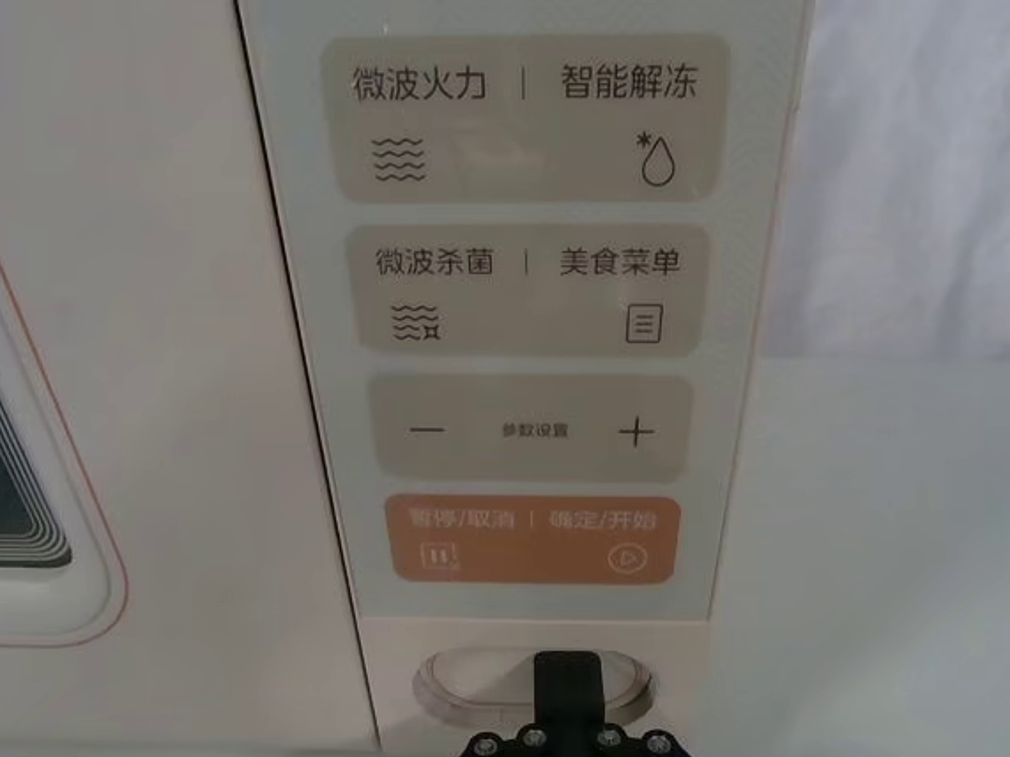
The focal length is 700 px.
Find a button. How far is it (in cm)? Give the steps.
Location: (596, 428)
Opposite edges: (373, 426), (686, 429)
Apparent size = sqrt((686 - 373)**2 + (429 - 426)**2) = 313 px
Physical size ~ 5.8 cm
Distance from the camera = focal length * physical size / apparent size = 700 * 5.8 / 313 = 13.0 cm
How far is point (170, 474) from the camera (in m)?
0.139
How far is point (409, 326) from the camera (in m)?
0.119
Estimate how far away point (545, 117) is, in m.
0.101
